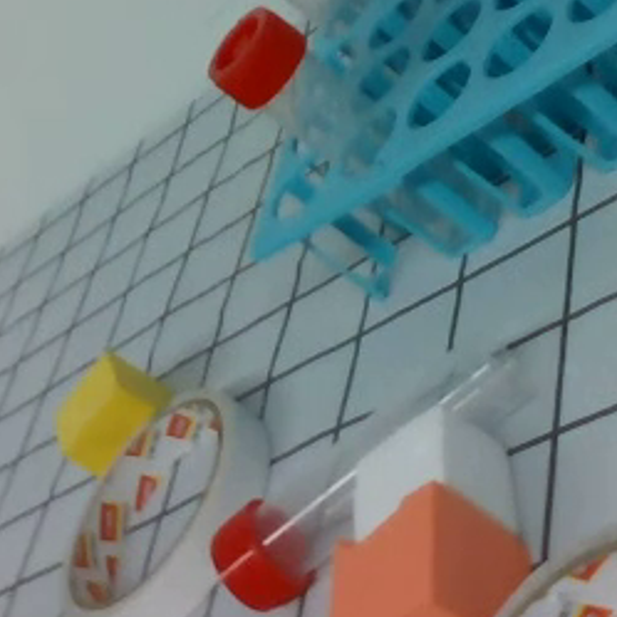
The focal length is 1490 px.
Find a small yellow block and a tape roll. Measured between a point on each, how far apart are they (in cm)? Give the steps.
Small yellow block: at (115, 400), depth ~ 56.9 cm
Tape roll: at (137, 583), depth ~ 53.0 cm
Gap in the image plane ~ 6.0 cm
Depth gap = 56.9 - 53.0 = 3.9 cm
Distance = sqrt(gap in the image plane**2 + depth gap**2) = sqrt(6.0**2 + 3.9**2) = 7.2 cm
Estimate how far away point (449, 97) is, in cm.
45.8
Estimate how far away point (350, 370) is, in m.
0.502
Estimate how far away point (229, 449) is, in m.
0.504
